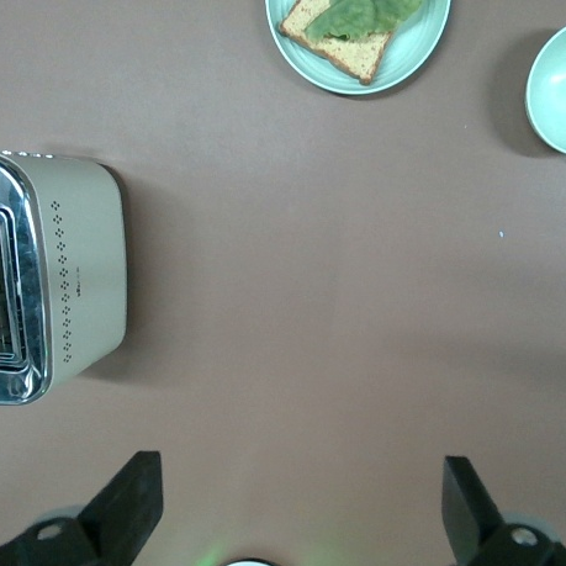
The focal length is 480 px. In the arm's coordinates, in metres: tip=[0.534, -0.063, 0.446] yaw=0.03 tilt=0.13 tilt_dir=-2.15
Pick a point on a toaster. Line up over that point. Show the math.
Toaster: pixel (28, 222)
Where the gripper would land: (352, 280)
Gap right in the picture ≈ -0.292 m
Gap up in the picture ≈ 0.085 m
Picture right, in the arm's axes = (cos(yaw), sin(yaw)) = (cos(0.03), sin(0.03)) = (1.000, 0.030)
Picture up, in the arm's axes = (-sin(yaw), cos(yaw)) = (-0.030, 1.000)
Move = gap right × picture right + gap up × picture up = -0.292 × (1.000, 0.030) + 0.085 × (-0.030, 1.000) = (-0.295, 0.076) m
Target = tip + move = (0.534, -0.063) + (-0.295, 0.076) = (0.239, 0.013) m
Distance to move = √((-0.295)² + 0.076²) = 0.305 m
Lined up already (within 0.02 m)? 0.305 ≥ 0.02, so no
